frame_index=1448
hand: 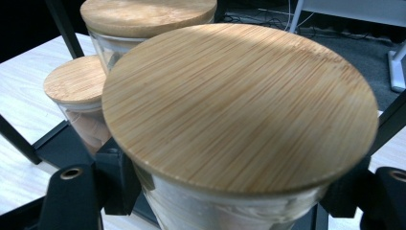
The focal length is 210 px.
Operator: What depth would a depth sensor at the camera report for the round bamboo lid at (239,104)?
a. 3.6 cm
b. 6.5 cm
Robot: b. 6.5 cm
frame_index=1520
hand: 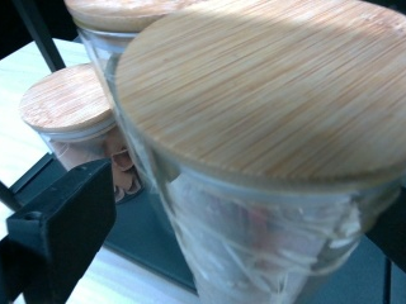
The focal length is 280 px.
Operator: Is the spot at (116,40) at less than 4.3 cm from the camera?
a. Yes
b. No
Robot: b. No
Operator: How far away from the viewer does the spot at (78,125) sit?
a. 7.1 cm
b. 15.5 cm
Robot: b. 15.5 cm
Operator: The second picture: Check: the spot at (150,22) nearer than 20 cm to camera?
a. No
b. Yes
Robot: b. Yes
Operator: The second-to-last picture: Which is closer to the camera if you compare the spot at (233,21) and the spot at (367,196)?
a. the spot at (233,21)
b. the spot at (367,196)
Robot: b. the spot at (367,196)
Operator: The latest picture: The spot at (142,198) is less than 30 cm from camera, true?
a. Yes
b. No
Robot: a. Yes
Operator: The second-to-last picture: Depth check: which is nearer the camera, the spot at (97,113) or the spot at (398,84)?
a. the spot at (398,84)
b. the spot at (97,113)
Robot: b. the spot at (97,113)
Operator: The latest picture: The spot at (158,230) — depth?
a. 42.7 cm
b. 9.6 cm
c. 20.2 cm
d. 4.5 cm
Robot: c. 20.2 cm
